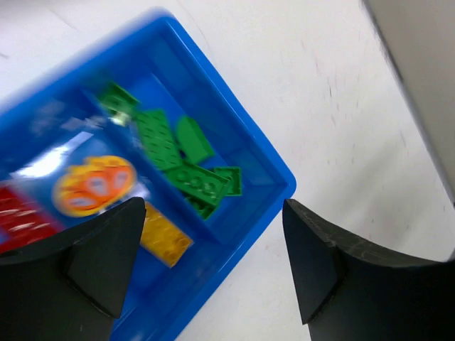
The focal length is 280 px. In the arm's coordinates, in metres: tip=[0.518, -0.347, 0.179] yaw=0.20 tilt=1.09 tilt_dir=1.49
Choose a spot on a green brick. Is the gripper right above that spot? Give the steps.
Green brick: at (155, 134)
Going straight down, the gripper lands at: (151, 207)
Gap right in the picture ≈ 0.001 m
Gap up in the picture ≈ 0.072 m
Picture right, in the arm's axes = (cos(yaw), sin(yaw)) = (cos(0.20), sin(0.20)) = (0.980, 0.199)
Picture up, in the arm's axes = (-sin(yaw), cos(yaw)) = (-0.199, 0.980)
Move = gap right · picture right + gap up · picture up = 0.001 · (0.980, 0.199) + 0.072 · (-0.199, 0.980) = (-0.013, 0.071) m
Goal = tip + move = (0.518, -0.347) + (-0.013, 0.071) = (0.505, -0.276) m
Distance to move = √((-0.013)² + 0.071²) = 0.072 m
Lined up (within 0.02 m)? 0.072 ≥ 0.02, so no
